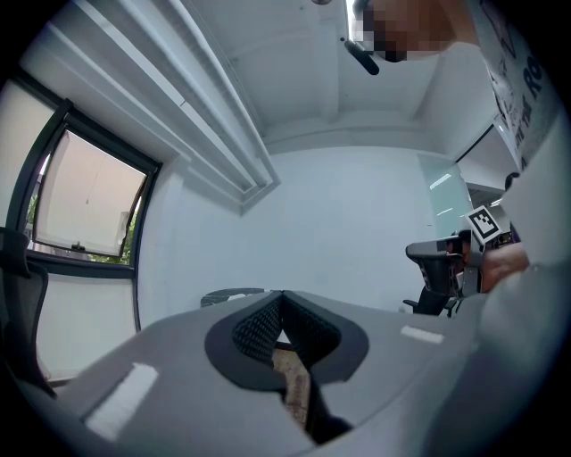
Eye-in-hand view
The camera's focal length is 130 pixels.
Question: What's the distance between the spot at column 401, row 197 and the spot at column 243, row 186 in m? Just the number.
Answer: 2.00

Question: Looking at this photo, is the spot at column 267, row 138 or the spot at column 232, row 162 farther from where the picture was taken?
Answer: spot at column 267, row 138

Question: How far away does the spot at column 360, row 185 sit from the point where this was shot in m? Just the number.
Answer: 1.42

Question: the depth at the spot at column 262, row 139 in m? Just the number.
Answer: 2.09

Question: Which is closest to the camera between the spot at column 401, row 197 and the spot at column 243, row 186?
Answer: spot at column 401, row 197

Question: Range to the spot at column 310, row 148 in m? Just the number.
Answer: 1.71

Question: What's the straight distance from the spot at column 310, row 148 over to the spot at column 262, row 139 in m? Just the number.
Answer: 0.93

